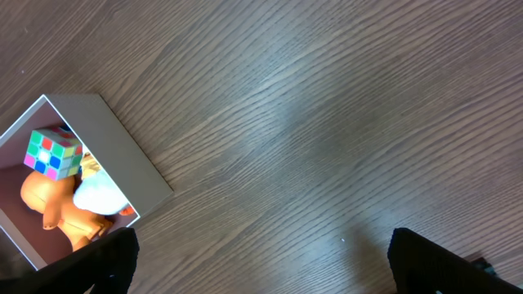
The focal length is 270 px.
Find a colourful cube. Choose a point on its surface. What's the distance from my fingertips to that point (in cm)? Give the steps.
Where the fingertips would meet: at (258, 243), depth: about 9.5 cm
Colourful cube: at (53, 155), depth: about 37.2 cm
Forward = object depth - fingertip depth = 37.2 - 9.5 = 27.7 cm
Right of the fingertips: about -29.1 cm
Down from the fingertips: about -2.1 cm
Total distance = sqrt(forward^2 + right^2 + down^2) = sqrt(27.7^2 + (-29.1)^2 + (-2.1)^2) = 40.2 cm
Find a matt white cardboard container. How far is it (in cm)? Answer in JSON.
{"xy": [78, 110], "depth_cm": 34.9}
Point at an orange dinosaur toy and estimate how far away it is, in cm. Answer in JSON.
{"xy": [46, 193], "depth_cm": 38.7}
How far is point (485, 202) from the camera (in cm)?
35.1
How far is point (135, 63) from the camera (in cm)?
38.9
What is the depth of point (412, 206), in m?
0.367
